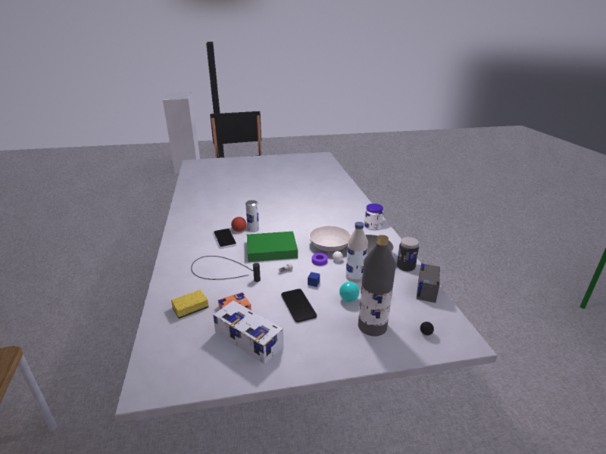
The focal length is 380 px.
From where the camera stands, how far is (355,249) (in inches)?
51.27

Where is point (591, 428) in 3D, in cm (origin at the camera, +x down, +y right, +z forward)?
(86.5, 123.8, 165.0)

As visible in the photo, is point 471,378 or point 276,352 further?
point 471,378

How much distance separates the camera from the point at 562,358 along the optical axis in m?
1.992

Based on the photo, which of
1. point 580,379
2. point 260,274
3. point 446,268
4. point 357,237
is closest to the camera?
point 357,237

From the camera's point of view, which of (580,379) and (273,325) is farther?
(580,379)

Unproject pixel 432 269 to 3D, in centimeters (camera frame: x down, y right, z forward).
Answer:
(14.6, 44.3, 131.2)

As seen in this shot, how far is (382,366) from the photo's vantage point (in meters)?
1.036

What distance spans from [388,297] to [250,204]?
0.773 metres

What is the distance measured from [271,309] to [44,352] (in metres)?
1.530

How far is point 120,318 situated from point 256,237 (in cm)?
121.2

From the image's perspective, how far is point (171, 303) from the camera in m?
1.232

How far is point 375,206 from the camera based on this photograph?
168.9 centimetres

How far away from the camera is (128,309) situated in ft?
7.618

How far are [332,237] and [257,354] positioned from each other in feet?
2.292

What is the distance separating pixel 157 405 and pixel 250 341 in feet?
0.877

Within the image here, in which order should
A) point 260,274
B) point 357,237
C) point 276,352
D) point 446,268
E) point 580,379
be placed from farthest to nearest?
point 446,268, point 580,379, point 260,274, point 357,237, point 276,352

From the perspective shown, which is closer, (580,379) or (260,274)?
(260,274)

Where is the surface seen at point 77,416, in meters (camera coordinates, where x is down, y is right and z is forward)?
(0.835, -0.992, 1.694)

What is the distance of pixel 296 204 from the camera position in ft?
6.365

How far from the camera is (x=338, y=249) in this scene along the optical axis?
4.936 feet

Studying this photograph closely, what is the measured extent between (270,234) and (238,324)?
56.7cm

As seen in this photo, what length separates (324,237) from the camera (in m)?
1.625
